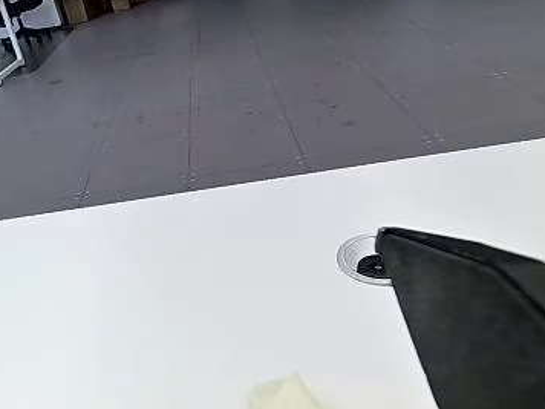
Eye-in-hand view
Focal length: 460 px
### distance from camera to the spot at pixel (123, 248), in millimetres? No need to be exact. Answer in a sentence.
From the lens, the spot at pixel (123, 248) is about 460 mm away.

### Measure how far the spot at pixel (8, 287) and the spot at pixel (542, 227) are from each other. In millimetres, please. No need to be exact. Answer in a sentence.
The distance from the spot at pixel (8, 287) to the spot at pixel (542, 227) is 482 mm.

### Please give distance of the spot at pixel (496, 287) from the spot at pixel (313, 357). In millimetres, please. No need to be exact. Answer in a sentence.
Between the spot at pixel (496, 287) and the spot at pixel (313, 357), the distance is 270 mm.

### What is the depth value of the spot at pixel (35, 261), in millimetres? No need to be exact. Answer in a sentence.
From the look of it, the spot at pixel (35, 261) is 462 mm from the camera.

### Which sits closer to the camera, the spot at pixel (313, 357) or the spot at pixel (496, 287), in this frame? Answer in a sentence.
Between the spot at pixel (313, 357) and the spot at pixel (496, 287), the one closer to the camera is the spot at pixel (496, 287).

